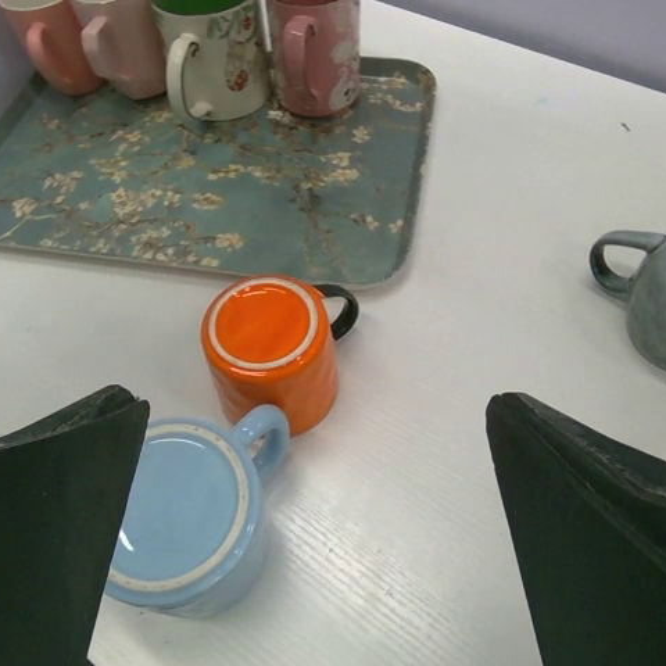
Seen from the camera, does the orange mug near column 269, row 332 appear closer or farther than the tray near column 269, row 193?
closer

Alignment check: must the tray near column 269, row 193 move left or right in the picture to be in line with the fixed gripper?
right

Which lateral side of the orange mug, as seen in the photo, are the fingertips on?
right

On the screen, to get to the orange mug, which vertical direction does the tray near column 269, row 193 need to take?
down

